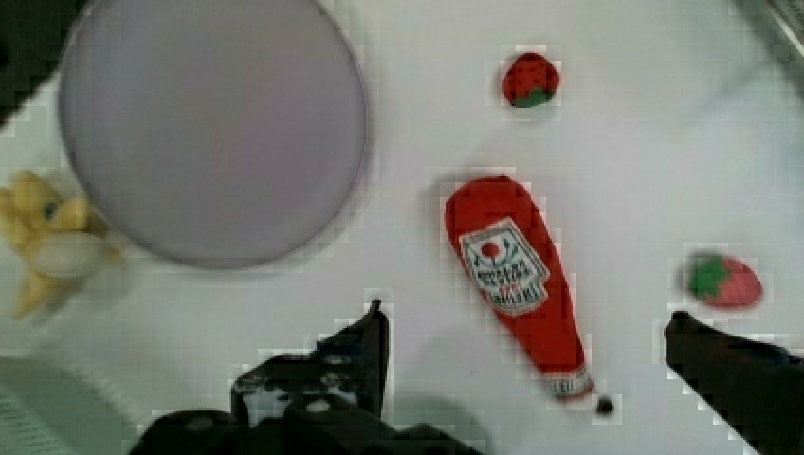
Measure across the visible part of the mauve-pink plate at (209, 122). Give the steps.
True size ≈ 22.1 cm
Edges: (61, 134), (368, 134)
Apparent size = 368 - 61 = 307 px
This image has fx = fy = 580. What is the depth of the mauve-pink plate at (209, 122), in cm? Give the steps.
Depth = focal length × true size / apparent size = 580 × 22.1 / 307 = 41.8 cm
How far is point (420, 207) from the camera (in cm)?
46.7
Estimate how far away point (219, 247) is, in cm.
44.6
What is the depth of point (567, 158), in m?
0.472
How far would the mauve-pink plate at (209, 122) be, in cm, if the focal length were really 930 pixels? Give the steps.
Depth = focal length × true size / apparent size = 930 × 22.1 / 307 = 66.9 cm
